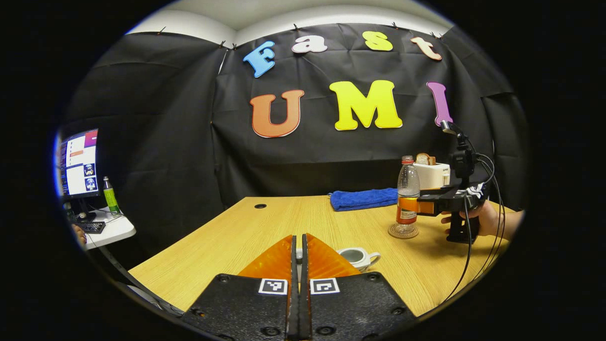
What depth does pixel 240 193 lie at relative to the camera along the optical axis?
889mm

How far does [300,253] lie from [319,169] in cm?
67.6

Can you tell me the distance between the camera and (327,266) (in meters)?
0.087

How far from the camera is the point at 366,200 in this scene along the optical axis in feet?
1.895

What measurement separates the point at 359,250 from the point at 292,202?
0.498 meters

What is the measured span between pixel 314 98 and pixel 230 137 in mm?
531

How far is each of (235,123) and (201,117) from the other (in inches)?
8.86

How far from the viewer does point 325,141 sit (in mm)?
760

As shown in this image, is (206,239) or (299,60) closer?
(206,239)

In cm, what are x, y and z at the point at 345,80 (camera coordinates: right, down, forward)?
(22.9, -54.4, 70.8)

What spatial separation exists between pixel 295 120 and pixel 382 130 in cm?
44.9

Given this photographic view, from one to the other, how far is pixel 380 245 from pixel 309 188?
1.732 ft

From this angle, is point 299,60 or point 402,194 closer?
point 402,194

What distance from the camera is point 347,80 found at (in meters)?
0.704

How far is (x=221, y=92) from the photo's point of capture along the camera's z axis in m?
0.838

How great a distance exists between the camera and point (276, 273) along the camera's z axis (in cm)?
8.0

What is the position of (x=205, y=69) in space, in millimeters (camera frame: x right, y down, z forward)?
(-663, -781, 719)

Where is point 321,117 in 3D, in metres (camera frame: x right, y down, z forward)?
(0.096, -0.304, 0.759)

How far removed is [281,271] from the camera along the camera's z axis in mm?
82

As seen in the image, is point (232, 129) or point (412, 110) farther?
point (232, 129)

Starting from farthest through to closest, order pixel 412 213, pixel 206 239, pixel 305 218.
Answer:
pixel 305 218 > pixel 206 239 > pixel 412 213

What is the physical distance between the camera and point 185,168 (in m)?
0.680

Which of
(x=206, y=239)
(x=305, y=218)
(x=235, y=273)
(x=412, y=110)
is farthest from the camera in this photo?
(x=412, y=110)
